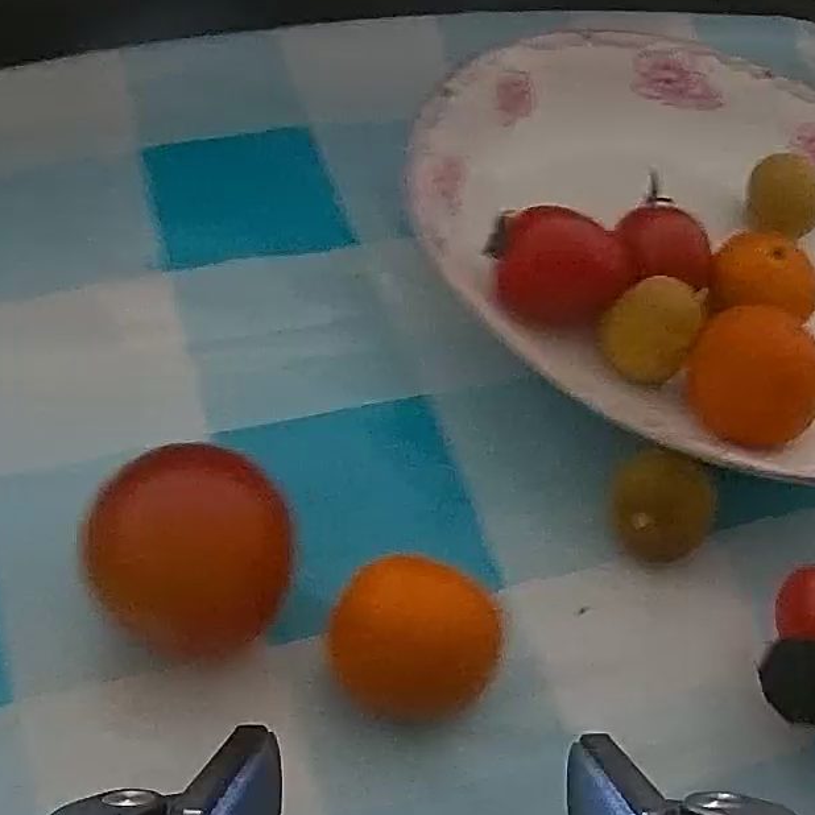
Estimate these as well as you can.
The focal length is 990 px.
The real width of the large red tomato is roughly 42 millimeters.
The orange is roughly 34 millimeters across.
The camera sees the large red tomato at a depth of 180 millimeters.
